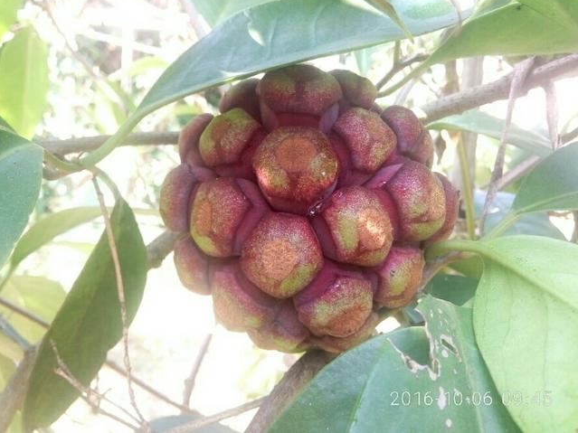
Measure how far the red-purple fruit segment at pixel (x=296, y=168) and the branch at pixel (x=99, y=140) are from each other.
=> Estimated: 6.9 centimetres.
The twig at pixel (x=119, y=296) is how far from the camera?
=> Maybe 25.8 centimetres.
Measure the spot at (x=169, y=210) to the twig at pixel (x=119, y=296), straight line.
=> Best guess: 2.7 centimetres.
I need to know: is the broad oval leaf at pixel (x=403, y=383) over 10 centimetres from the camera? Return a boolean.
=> True
